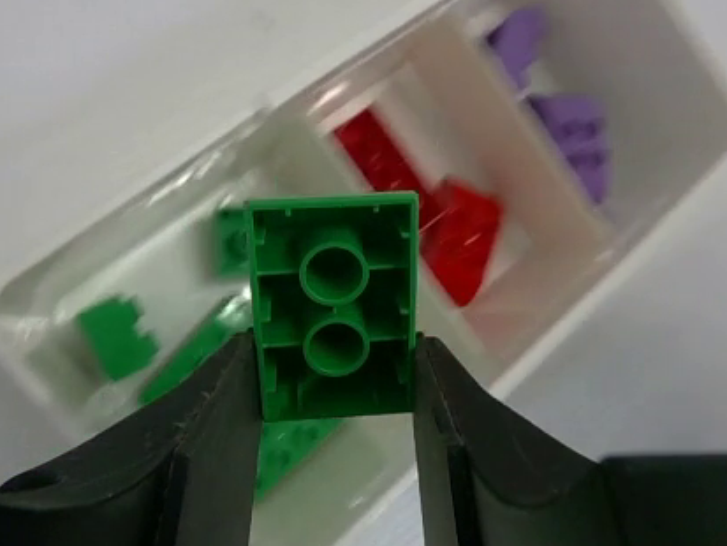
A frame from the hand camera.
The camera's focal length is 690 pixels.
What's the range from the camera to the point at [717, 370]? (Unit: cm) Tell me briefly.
The point at [717, 370] has a depth from the camera of 42.2cm.
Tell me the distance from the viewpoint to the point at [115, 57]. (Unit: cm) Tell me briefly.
From the viewpoint of this photo, the point at [115, 57] is 31.7cm away.
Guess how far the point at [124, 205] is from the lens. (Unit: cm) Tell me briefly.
In this image, the depth of the point at [124, 205] is roughly 22.9cm.
